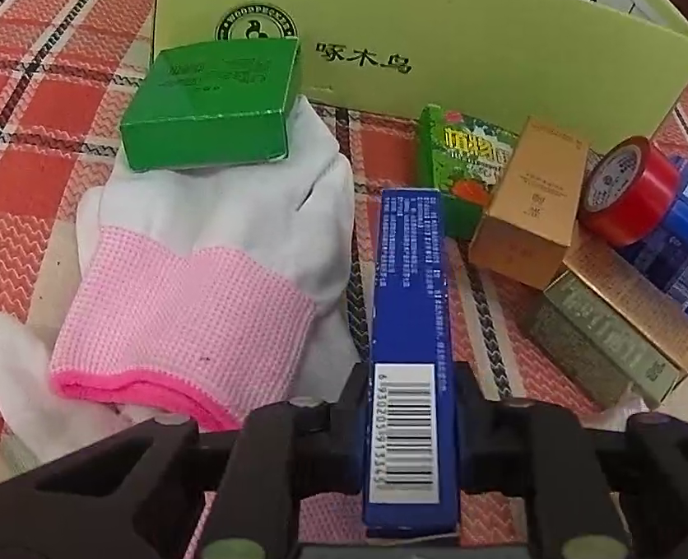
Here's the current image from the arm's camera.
depth margin pixel (562,90) over pixel (594,485) - 0.212 metres
farther one between pixel (302,552) and pixel (228,10) - Pixel (228,10)
pixel (627,6) camera range - 0.331 metres
pixel (627,6) ↔ pixel (367,255) distance - 0.255 metres
pixel (67,221) distance to camera - 0.209 metres
direct distance pixel (67,221)–pixel (228,10) - 0.112 metres
